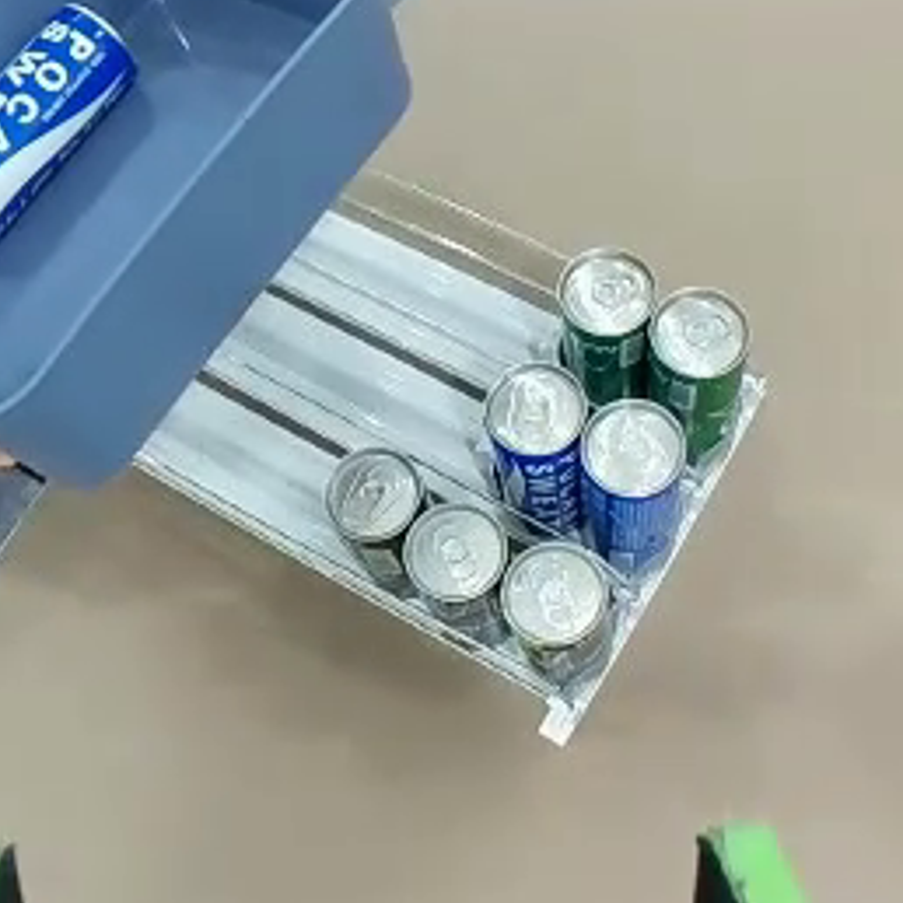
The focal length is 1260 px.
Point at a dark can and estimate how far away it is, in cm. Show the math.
Location: (540, 411)
Edge pixels: (493, 446), (580, 451)
Size in the image = √((580 − 493)² + (451 − 446)²) = 87 px
Real size ≈ 4.3 cm
Depth = focal length × real size / size in the image = 1260 × 4.3 / 87 = 62.3 cm
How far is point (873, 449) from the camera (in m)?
0.723
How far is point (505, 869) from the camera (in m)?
0.675
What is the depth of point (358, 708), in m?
0.725
